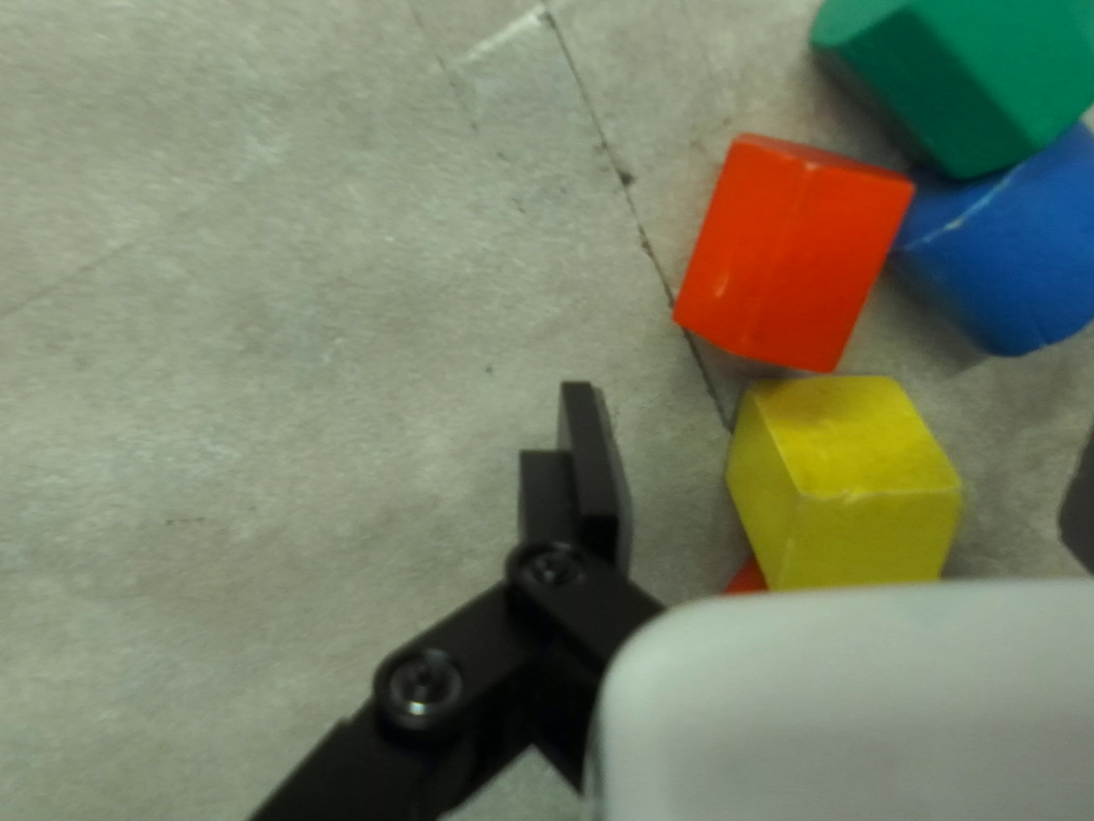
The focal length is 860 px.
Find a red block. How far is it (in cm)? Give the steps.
Position in the image: (794, 254)
Endpoints: (755, 357), (827, 152)
Size in pixels = sqrt((827 - 755)^2 + (357 - 152)^2) = 217 px
Physical size ≈ 4.2 cm
Depth = focal length * physical size / size in pixels = 860 * 4.2 / 217 = 16.6 cm
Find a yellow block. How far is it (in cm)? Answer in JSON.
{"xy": [847, 477], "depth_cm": 19.1}
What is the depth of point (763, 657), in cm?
7.5
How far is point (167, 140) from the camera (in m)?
0.186
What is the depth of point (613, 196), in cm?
19.5
